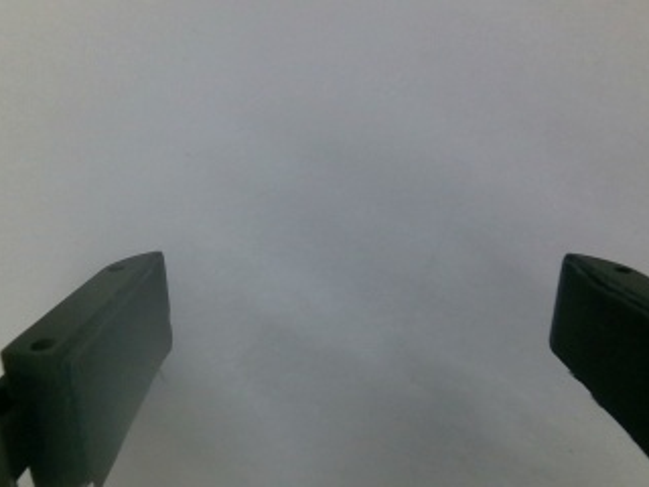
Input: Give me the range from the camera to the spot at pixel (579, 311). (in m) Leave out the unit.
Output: 0.090
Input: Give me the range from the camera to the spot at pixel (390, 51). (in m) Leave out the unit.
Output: 0.205
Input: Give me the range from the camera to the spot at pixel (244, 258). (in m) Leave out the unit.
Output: 0.147
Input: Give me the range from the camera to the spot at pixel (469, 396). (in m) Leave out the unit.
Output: 0.135
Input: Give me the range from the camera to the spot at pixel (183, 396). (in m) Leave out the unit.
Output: 0.124
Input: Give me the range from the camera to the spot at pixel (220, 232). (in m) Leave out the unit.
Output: 0.150
